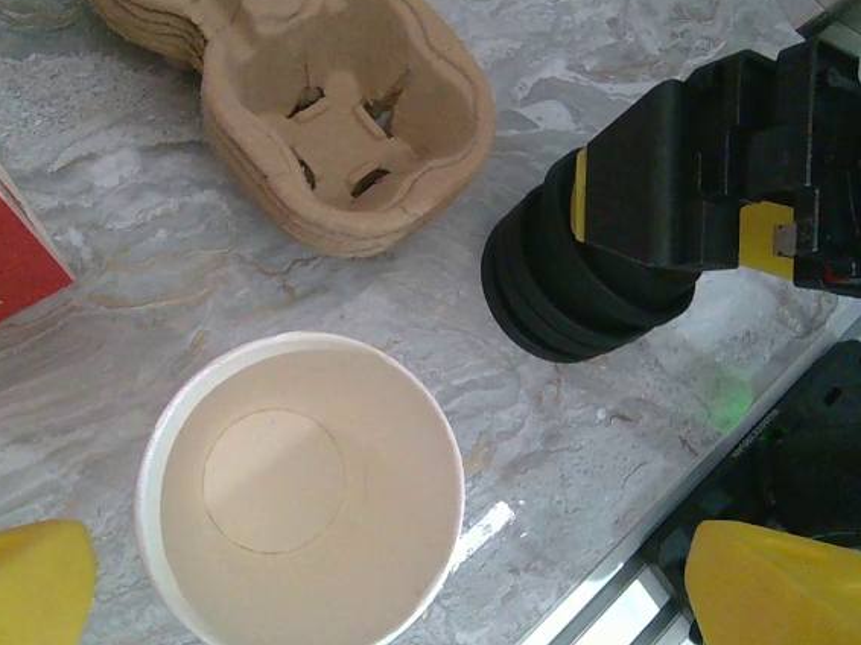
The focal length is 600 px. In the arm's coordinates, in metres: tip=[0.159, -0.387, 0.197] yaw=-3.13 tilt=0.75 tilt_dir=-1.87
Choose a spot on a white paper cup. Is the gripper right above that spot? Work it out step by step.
White paper cup: at (301, 496)
Where the gripper would land: (276, 512)
Error right in the image ≈ 0.010 m
Error up in the image ≈ 0.007 m
Image right, in the arm's axes = (cos(yaw), sin(yaw)) = (cos(-3.13), sin(-3.13)) = (-1.000, -0.012)
Image up, in the arm's axes = (-sin(yaw), cos(yaw)) = (0.012, -1.000)
Move = error right × image right + error up × image up = 0.010 × (-1.000, -0.012) + 0.007 × (0.012, -1.000) = (-0.010, -0.007) m
Goal = tip + move = (0.159, -0.387) + (-0.010, -0.007) = (0.149, -0.394) m
Length of the move = √((-0.010)² + (-0.007)²) = 0.012 m
Lined up (within 0.02 m)? 0.012 < 0.02, so yes
